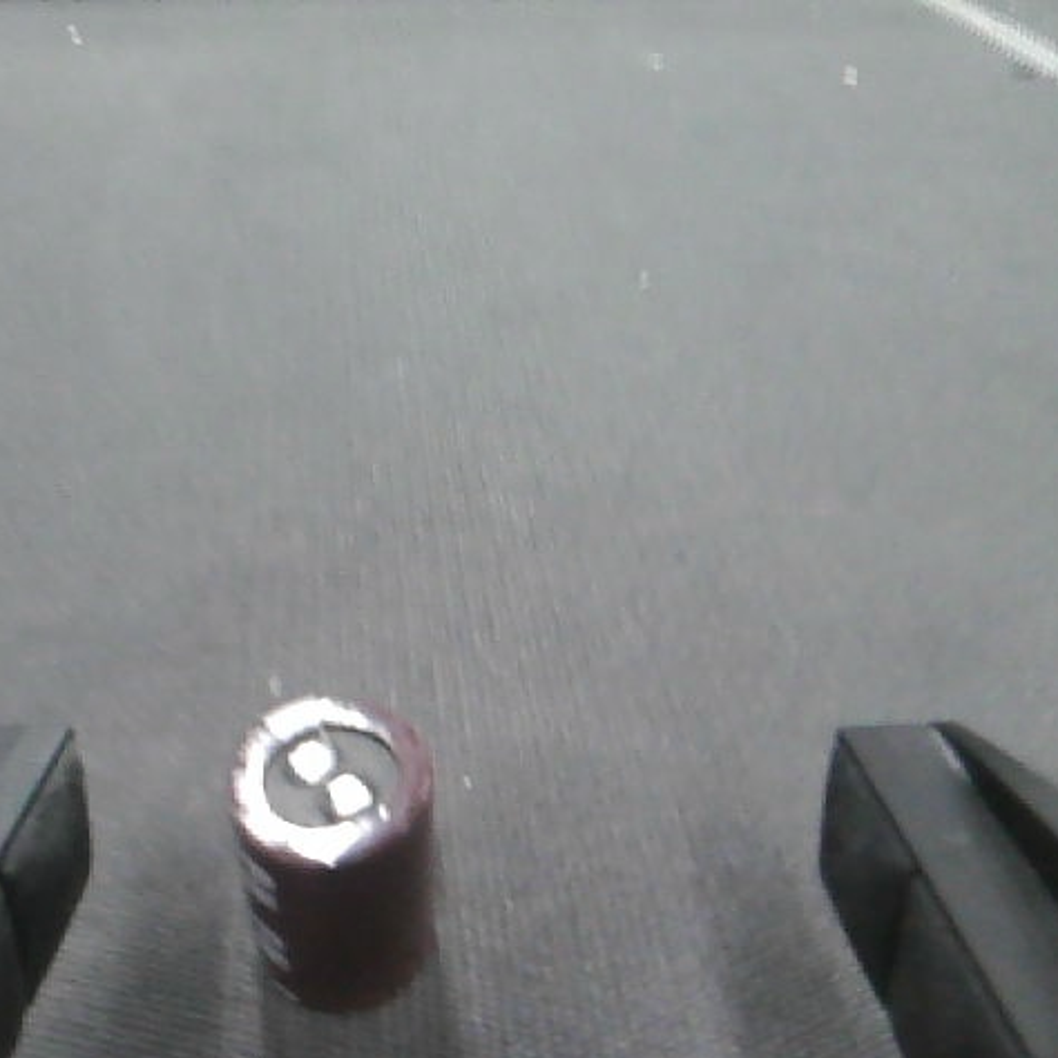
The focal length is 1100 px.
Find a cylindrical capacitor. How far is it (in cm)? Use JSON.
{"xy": [329, 775], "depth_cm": 16.0}
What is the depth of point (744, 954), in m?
0.192
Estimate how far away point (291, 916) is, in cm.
16.1
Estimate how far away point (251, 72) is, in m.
0.526
